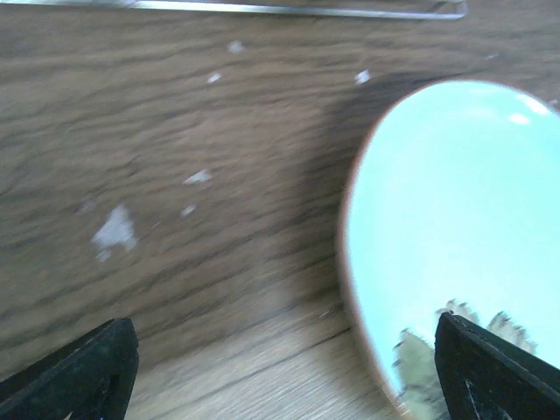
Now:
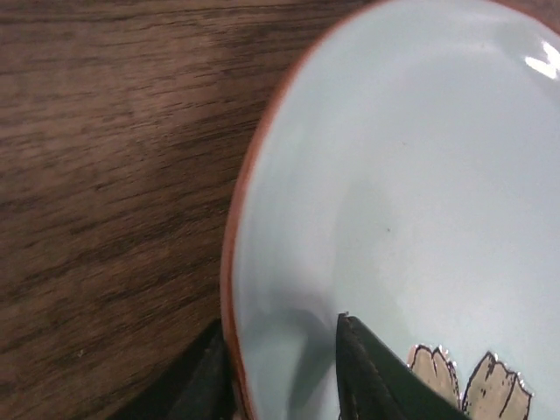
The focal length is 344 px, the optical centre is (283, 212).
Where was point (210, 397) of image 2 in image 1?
on the gripper
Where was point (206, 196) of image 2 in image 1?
[321, 202]
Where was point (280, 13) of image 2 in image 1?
[360, 92]
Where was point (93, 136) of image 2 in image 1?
[261, 166]
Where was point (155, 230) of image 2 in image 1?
[294, 221]
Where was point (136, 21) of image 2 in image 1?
[281, 102]
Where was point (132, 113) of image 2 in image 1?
[281, 153]
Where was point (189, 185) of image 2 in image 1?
[311, 195]
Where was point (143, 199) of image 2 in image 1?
[287, 202]
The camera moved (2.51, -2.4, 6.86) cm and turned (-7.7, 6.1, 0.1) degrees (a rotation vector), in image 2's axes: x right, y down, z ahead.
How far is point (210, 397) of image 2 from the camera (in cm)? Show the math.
In image 1: it moves with the camera, so can't triangulate
Depth ≈ 7.0 cm
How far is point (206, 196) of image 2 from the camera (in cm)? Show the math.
In image 1: (321, 202)
Lens distortion: small
With the camera's turn undone = (321, 202) rotated by (7.7, -6.1, -0.1) degrees = (284, 155)
Disparity in x = 284 - 206 = 78 px
Pixels from centre = 284 - 283 = 1 px
Depth = (focal length × move right - pixels from centre × move ahead) / disparity = (344 × 2.51 - 1 × 6.86) / 78 = (863.44 - 6.86) / 78 = 856.58 / 78 = 11.0 cm
